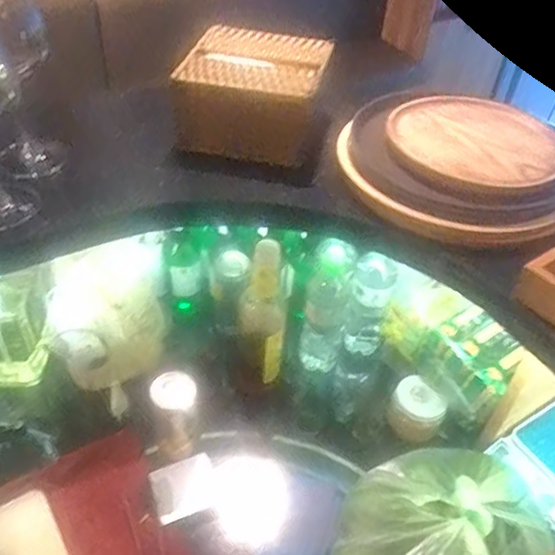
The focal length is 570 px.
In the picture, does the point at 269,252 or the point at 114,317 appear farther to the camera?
the point at 114,317

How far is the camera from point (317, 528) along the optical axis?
67.2 cm

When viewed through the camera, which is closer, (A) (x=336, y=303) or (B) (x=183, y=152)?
(B) (x=183, y=152)

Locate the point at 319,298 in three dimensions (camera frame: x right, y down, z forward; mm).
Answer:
(57, 28, 784)

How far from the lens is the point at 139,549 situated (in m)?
0.688

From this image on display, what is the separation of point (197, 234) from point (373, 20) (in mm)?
1847

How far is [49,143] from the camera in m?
0.706

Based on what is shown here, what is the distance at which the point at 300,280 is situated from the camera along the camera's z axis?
0.890 meters

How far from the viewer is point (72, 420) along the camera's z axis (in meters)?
0.945

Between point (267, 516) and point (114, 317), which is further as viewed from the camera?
point (114, 317)

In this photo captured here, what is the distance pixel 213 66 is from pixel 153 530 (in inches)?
22.16

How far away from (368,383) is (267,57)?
547 mm

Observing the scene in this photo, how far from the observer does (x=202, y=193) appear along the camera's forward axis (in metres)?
0.719

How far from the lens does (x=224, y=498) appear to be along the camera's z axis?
71.9 cm

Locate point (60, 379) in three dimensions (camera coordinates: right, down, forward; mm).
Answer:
(-336, 158, 891)

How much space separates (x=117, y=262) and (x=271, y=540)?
1.487ft

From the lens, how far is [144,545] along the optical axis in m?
0.690

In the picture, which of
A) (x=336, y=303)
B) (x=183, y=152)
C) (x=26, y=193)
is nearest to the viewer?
(x=26, y=193)

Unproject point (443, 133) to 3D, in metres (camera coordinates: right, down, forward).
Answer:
(0.201, -0.175, 0.698)

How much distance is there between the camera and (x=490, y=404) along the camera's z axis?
74.6 cm

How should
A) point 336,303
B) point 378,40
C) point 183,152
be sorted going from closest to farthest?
point 183,152 → point 336,303 → point 378,40

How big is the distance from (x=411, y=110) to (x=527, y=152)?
0.149 m

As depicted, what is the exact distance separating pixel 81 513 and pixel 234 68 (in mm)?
569
